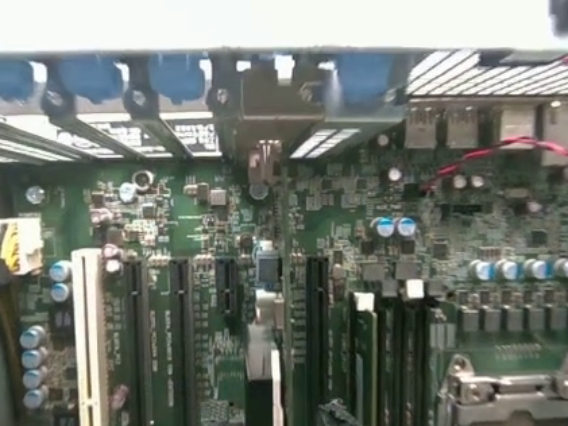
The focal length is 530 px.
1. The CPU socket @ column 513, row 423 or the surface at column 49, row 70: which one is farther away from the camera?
CPU socket @ column 513, row 423
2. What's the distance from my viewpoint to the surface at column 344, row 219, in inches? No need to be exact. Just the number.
10
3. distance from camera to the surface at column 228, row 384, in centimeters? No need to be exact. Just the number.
24
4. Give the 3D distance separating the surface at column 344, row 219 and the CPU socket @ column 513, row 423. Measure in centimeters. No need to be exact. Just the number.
13
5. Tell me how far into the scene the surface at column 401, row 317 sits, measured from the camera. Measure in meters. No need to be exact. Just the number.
0.24
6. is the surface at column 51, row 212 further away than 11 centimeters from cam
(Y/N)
Y
